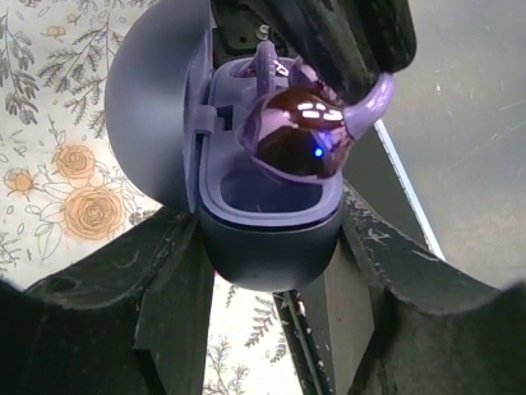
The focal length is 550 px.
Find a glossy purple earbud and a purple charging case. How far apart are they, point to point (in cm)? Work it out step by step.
Glossy purple earbud: pixel (303, 129), depth ≈ 9.0 cm
Purple charging case: pixel (178, 104), depth ≈ 9.6 cm
Gap across the image ≈ 2.2 cm
Depth gap = 9.6 − 9.0 = 0.6 cm
Distance = √(gap across the image² + depth gap²) = √(2.2² + 0.6²) = 2.3 cm
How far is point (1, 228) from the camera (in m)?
0.361
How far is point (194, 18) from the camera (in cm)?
11.4
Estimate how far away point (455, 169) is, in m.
0.483
